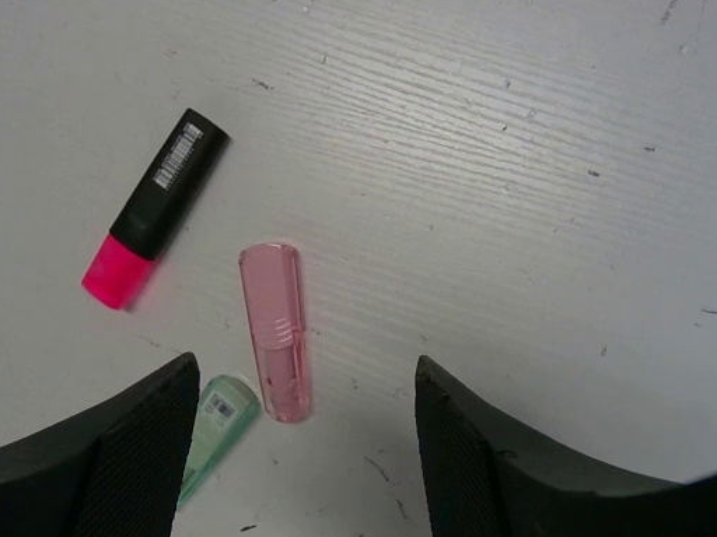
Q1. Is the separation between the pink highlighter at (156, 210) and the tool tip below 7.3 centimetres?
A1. no

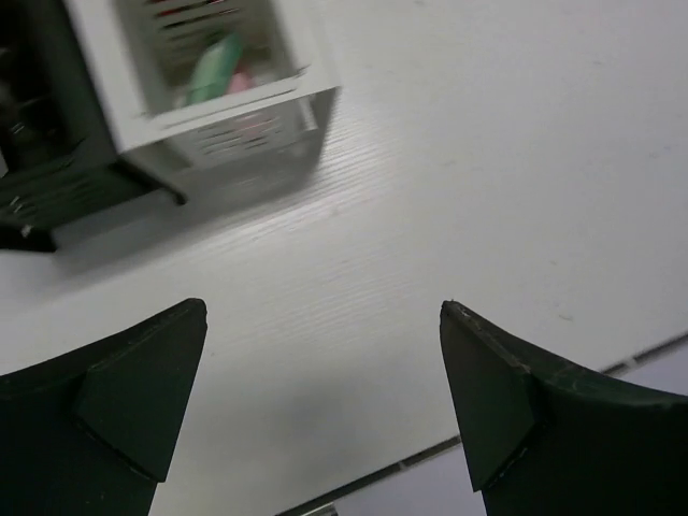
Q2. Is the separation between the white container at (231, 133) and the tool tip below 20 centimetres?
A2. yes

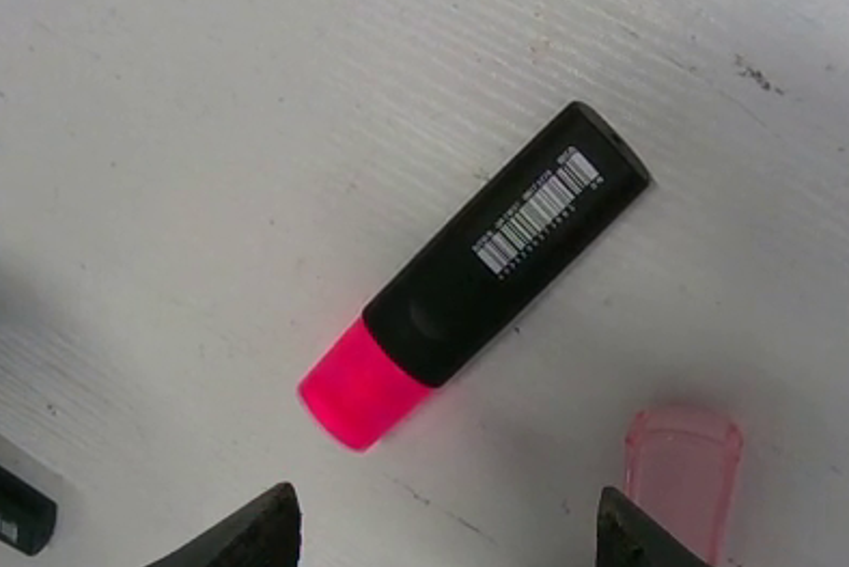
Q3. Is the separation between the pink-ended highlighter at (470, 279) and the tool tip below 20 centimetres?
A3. yes

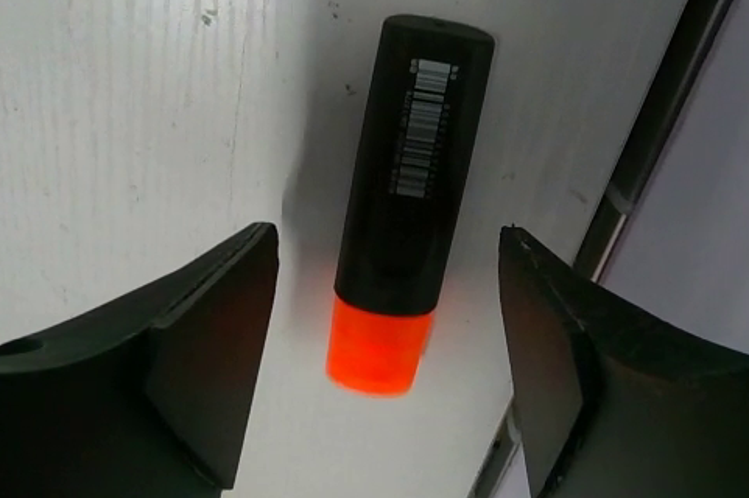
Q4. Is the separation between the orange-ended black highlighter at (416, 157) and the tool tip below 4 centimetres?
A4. yes

